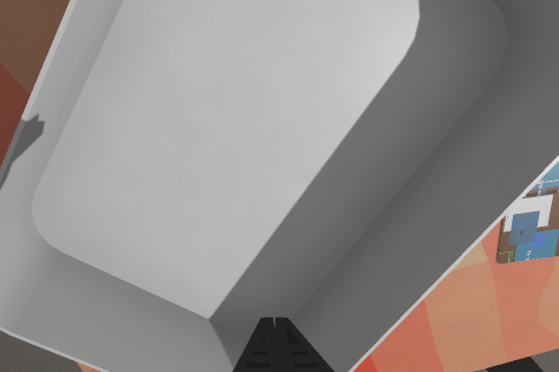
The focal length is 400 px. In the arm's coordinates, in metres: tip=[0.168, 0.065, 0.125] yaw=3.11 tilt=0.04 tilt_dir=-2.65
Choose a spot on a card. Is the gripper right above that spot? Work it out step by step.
Card: pixel (532, 223)
Going straight down, the gripper lands at: (241, 140)
Error right in the picture ≈ 0.205 m
Error up in the picture ≈ -0.065 m
Picture right, in the arm's axes = (cos(yaw), sin(yaw)) = (cos(3.11), sin(3.11)) = (-1.000, 0.032)
Picture up, in the arm's axes = (-sin(yaw), cos(yaw)) = (-0.032, -1.000)
Move = error right · picture right + error up · picture up = 0.205 · (-1.000, 0.032) + (-0.065) · (-0.032, -1.000) = (-0.203, 0.072) m
Goal = tip + move = (0.168, 0.065) + (-0.203, 0.072) = (-0.035, 0.137) m
Length of the move = √((-0.203)² + 0.072²) = 0.215 m
Lined up (within 0.02 m)? 0.215 ≥ 0.02, so no
